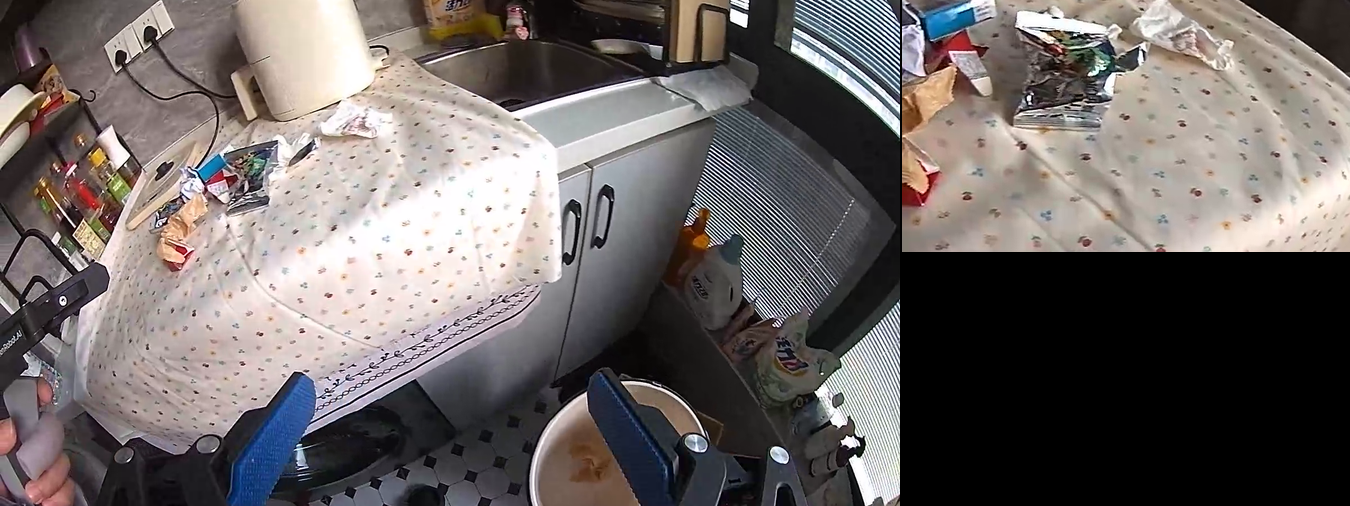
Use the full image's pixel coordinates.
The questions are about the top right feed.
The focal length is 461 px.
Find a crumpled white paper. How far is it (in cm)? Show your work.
Location: (1182, 35)
Endpoints: (1143, 11), (1229, 68)
Span in pixels = sqrt((1229 - 1143)**2 + (68 - 11)**2) = 103 px
True span ~ 10.4 cm
Distance = focal length * true span / span in pixels = 461 * 10.4 / 103 = 46.5 cm
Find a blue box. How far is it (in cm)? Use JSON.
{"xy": [959, 14], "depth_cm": 34.6}
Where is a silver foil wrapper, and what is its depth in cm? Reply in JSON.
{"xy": [1069, 76], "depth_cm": 32.9}
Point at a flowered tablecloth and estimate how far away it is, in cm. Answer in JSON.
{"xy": [1051, 237], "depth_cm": 26.5}
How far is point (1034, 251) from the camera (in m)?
0.257
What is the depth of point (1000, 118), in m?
0.325
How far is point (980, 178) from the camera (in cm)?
28.8
